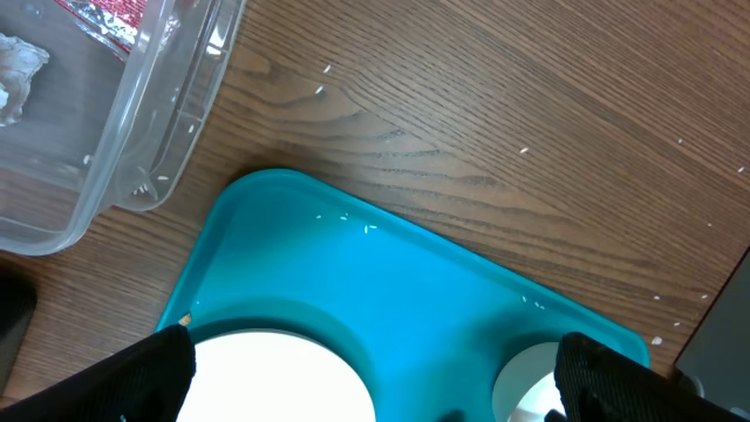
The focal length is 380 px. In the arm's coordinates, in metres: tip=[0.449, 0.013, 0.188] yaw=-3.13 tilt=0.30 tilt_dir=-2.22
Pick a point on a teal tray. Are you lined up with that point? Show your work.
Teal tray: pixel (311, 265)
Spot straight below the gripper: (325, 203)
Offset right in the image ≈ -0.012 m
Offset up in the image ≈ -0.048 m
Image right, in the arm's axes = (cos(yaw), sin(yaw)) = (cos(-3.13), sin(-3.13)) = (-1.000, -0.012)
Image up, in the arm's axes = (-sin(yaw), cos(yaw)) = (0.012, -1.000)
Move = offset right · image right + offset up · image up = -0.012 · (-1.000, -0.012) + (-0.048) · (0.012, -1.000) = (0.011, 0.048) m
Goal = tip + move = (0.449, 0.013) + (0.011, 0.048) = (0.460, 0.061) m
Distance to move = √(0.011² + 0.048²) = 0.049 m
Lined up (within 0.02 m)? 0.049 ≥ 0.02, so no
